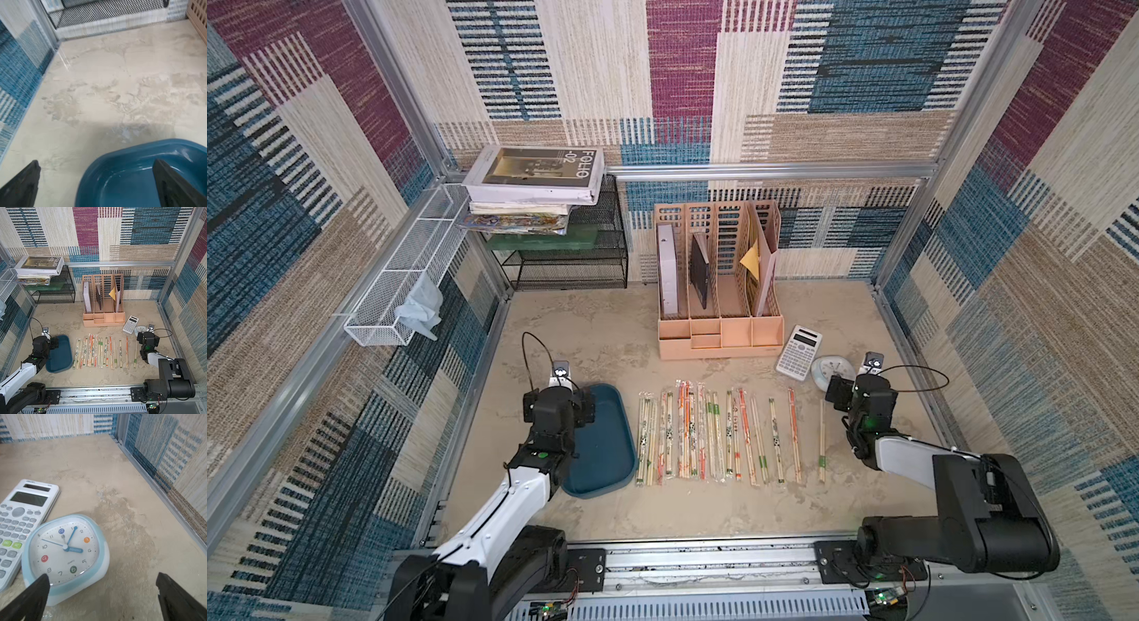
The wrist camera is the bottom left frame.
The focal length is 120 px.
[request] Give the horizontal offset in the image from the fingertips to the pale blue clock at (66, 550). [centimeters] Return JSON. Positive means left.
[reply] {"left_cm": 4.8}
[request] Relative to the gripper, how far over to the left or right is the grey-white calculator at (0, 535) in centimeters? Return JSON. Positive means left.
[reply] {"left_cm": 14.9}
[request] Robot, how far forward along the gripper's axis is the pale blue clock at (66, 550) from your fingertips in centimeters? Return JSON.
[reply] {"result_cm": 5.0}
